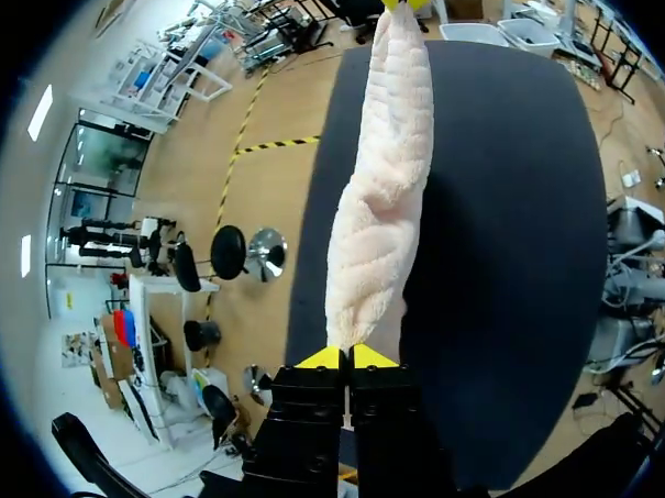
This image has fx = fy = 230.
In this photo, does pixel column 224, row 236 lie less than 50 centimetres from the point the shot was taken from?
Options: No | Yes
No
distance camera pixel column 354, row 235
Options: 19.7 centimetres | 11.1 centimetres | 3.5 centimetres | 6.3 centimetres
11.1 centimetres
Along the viewing direction, how far away is pixel column 197, row 329?
Options: 93.7 centimetres | 148.4 centimetres
148.4 centimetres
So how far away from us is pixel column 532, row 168 in this picture?
Options: 7.2 centimetres | 14.7 centimetres | 30.1 centimetres | 3.5 centimetres
30.1 centimetres
what is distance of pixel column 246, row 128 to the camera
Options: 780.6 centimetres | 1687.9 centimetres | 167.0 centimetres | 361.1 centimetres
167.0 centimetres
For the log: distance between pixel column 197, row 329 and pixel column 536, row 196?
Options: 197.1 centimetres | 310.6 centimetres | 489.6 centimetres
197.1 centimetres
